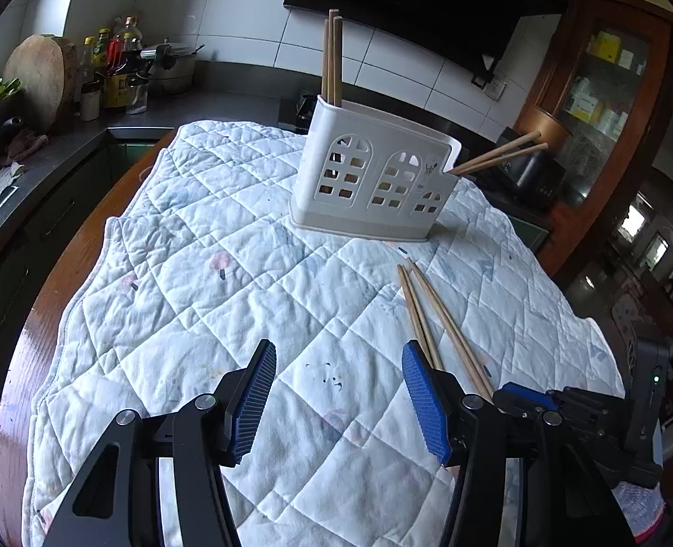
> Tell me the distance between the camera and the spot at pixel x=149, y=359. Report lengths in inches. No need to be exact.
Approximately 7 inches.
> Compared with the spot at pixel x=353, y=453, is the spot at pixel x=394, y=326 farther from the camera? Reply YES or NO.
YES.
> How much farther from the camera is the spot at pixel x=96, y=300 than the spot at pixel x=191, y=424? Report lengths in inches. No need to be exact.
Approximately 4 inches.
